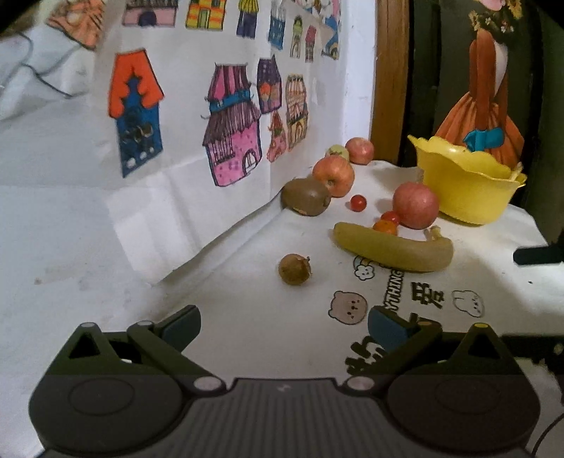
(1) Test: the small brown round fruit @ 294,269 width greater than 1 centimeter?
Solution: yes
(2) From the yellow bowl @ 474,188, how far is the banana @ 400,253 (centimetres)?
Solution: 17.3
